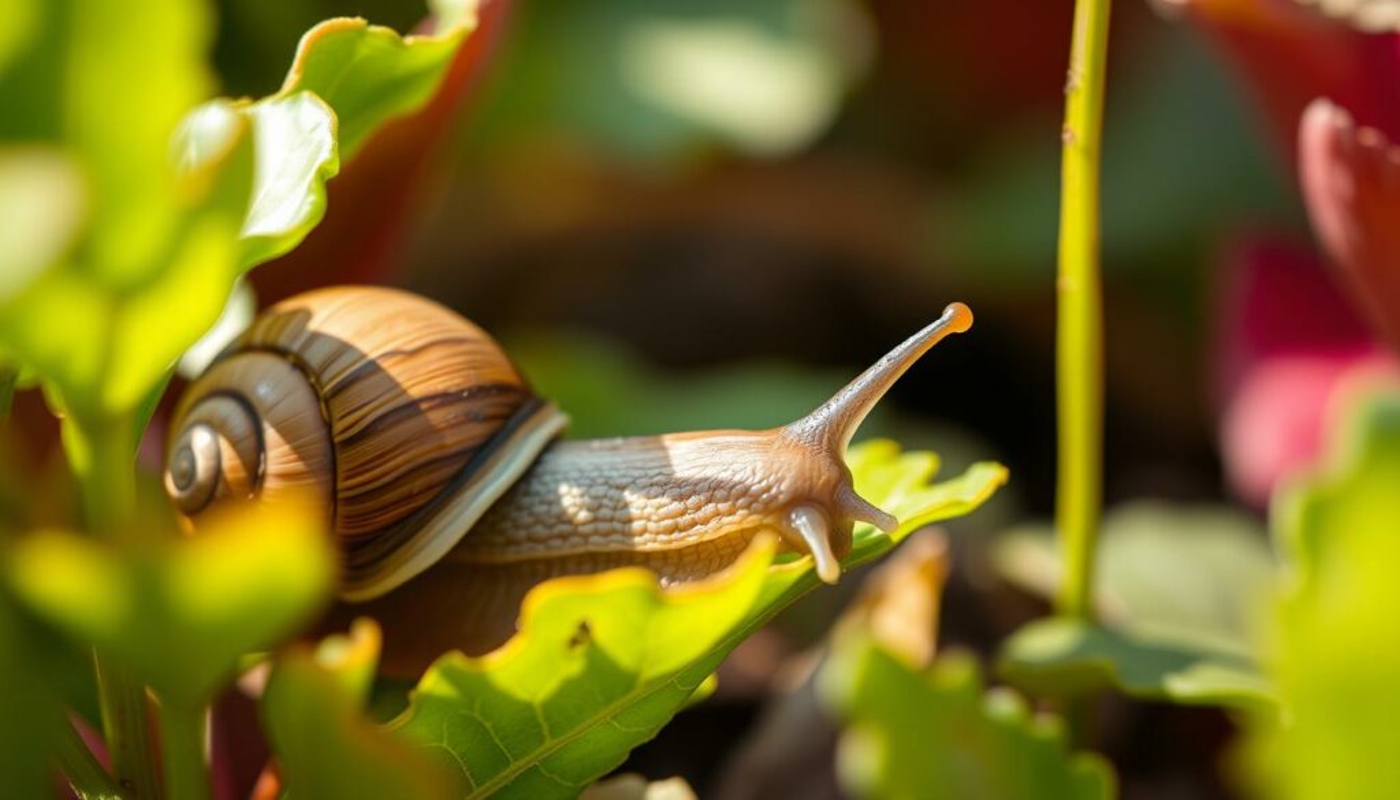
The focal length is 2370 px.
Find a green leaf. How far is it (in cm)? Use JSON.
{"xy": [1150, 610], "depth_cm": 23.8}
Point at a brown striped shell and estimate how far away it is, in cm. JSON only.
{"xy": [361, 424], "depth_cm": 19.5}
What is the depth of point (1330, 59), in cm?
21.6
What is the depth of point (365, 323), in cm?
19.5
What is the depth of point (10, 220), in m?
0.13
